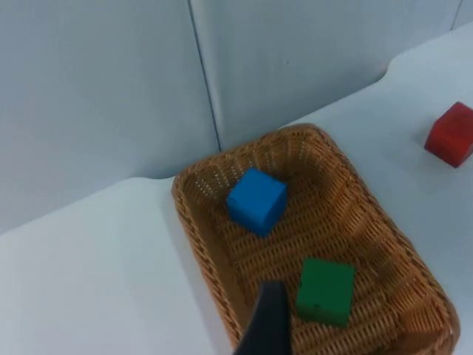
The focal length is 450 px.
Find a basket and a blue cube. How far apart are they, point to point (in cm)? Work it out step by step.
Basket: pixel (193, 237), depth ≈ 47.5 cm
Blue cube: pixel (256, 201), depth ≈ 49.3 cm
Gap across the image ≈ 7.7 cm
Depth gap = 49.3 − 47.5 = 1.8 cm
Distance = √(gap across the image² + depth gap²) = √(7.7² + 1.8²) = 7.9 cm
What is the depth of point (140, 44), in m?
0.46
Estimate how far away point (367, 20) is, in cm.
59.2
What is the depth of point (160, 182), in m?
0.59
